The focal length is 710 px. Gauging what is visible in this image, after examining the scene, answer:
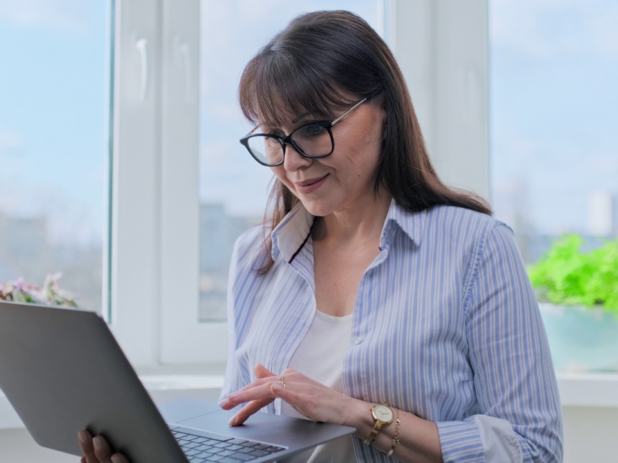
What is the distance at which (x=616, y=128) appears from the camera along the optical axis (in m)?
2.00

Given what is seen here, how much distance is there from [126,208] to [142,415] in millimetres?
1046

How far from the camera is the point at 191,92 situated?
1.81 metres

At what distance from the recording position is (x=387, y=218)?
3.82 ft

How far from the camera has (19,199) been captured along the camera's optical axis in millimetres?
1731

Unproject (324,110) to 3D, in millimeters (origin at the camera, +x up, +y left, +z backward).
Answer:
(191, -25, -1116)

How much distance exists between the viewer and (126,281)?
176cm

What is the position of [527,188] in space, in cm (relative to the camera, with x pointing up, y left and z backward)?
(12, -61, -199)

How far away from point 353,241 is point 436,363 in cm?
30

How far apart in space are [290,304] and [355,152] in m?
0.29

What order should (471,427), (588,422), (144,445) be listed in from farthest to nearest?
(588,422) > (471,427) > (144,445)

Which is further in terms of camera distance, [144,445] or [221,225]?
[221,225]

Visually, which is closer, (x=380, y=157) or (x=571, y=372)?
(x=380, y=157)

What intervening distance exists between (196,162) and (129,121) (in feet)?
0.64

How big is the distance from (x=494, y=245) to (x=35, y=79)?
123 cm

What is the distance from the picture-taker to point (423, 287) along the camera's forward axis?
3.64ft

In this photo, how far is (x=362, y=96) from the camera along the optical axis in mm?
1145

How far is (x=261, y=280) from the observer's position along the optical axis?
1334 mm

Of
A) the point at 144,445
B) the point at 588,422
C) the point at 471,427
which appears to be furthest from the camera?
the point at 588,422

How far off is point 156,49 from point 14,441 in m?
0.99

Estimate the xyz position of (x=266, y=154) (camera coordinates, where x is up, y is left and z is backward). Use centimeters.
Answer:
(13, 7, -123)

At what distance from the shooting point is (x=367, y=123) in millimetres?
1156
